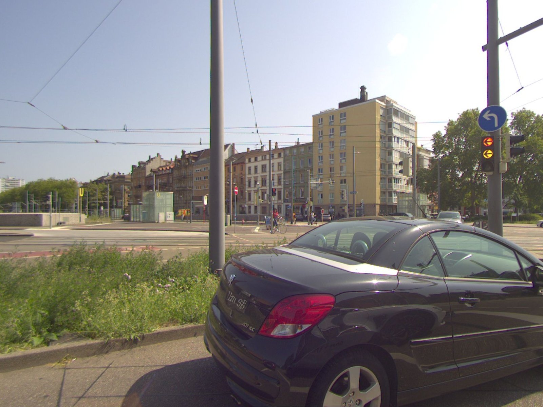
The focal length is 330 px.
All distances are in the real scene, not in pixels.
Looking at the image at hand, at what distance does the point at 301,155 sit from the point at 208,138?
7264 cm

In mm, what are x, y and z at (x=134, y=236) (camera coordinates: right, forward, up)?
(-7875, 19563, -1805)

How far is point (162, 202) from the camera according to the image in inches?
1885

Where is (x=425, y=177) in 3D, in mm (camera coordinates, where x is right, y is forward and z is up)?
(29041, 62029, 4663)

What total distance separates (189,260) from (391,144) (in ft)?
217

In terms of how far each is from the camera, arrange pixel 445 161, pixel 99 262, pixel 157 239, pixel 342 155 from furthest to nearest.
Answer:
1. pixel 342 155
2. pixel 445 161
3. pixel 157 239
4. pixel 99 262

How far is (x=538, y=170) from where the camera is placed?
175 ft

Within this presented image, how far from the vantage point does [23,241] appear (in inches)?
633

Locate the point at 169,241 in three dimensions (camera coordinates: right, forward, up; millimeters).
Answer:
(-4766, 15801, -1708)

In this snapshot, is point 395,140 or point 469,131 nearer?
point 469,131

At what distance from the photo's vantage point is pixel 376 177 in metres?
65.1

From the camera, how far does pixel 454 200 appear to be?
55.2 meters

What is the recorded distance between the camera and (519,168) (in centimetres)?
5754

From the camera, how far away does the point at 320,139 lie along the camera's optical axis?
73.5 m

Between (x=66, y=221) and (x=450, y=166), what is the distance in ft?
197

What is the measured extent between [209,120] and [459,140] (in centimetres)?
6726

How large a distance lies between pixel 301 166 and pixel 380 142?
18.8m

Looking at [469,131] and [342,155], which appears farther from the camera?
[342,155]

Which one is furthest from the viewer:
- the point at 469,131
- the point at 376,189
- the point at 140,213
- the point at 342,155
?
the point at 342,155

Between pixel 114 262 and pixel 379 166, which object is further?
pixel 379 166

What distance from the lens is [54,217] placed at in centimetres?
3866

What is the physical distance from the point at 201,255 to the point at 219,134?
260cm

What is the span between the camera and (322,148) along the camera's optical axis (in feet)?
239
